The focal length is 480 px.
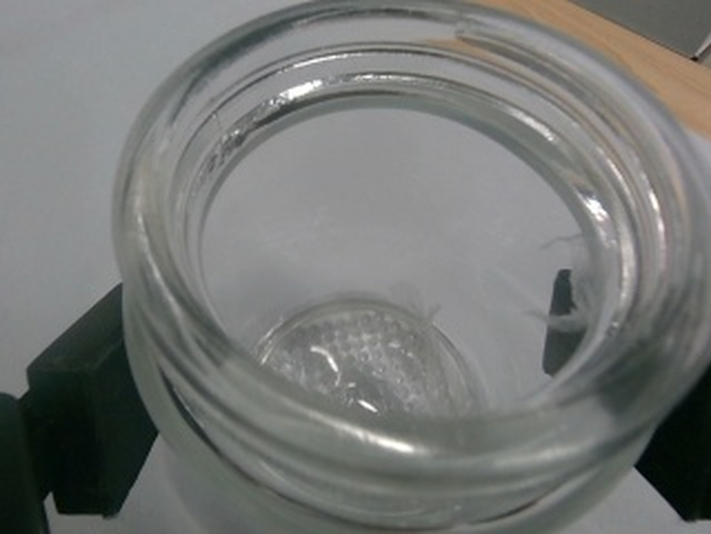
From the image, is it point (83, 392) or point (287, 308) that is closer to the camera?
point (83, 392)

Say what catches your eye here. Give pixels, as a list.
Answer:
- clear glass jar [363,357]

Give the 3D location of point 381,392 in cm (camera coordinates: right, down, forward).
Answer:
(0.7, 3.4, 13.1)

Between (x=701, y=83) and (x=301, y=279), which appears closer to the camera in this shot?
(x=301, y=279)

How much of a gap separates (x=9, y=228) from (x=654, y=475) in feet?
0.633

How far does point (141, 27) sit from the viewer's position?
0.762 ft

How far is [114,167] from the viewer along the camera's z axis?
18.1 centimetres

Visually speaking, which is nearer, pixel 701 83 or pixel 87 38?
pixel 87 38

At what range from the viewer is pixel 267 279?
164 millimetres

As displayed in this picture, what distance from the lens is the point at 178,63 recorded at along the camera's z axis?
22.0cm

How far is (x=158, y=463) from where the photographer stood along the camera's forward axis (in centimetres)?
11.7

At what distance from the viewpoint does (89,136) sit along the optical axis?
0.619ft

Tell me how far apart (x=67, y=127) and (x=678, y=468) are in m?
0.221

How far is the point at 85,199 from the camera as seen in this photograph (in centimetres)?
17.1

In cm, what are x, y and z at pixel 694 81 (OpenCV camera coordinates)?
(17.9, -9.8, 26.4)

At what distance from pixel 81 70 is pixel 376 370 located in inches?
7.50

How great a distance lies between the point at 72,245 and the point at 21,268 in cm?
1.7

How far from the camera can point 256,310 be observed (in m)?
0.155
